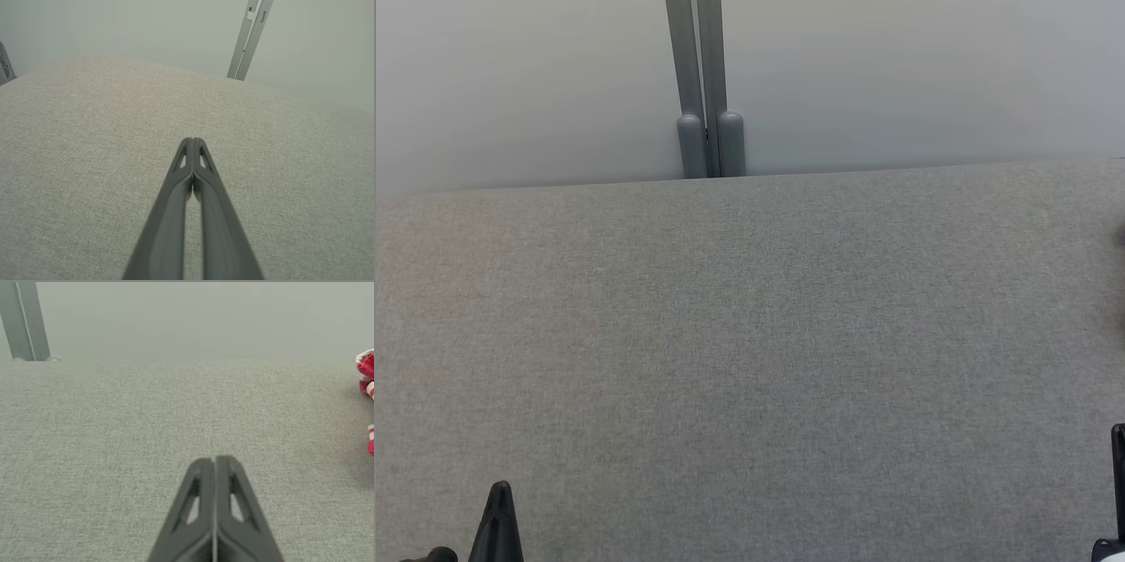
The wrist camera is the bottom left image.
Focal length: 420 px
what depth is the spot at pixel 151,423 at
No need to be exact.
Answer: Depth: 0.35 m.
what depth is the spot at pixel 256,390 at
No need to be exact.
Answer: Depth: 0.41 m.
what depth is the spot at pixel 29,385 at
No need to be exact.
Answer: Depth: 0.42 m.
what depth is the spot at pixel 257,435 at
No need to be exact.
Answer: Depth: 0.34 m.
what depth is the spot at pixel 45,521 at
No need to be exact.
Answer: Depth: 0.26 m.
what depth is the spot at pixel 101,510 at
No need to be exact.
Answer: Depth: 0.27 m.
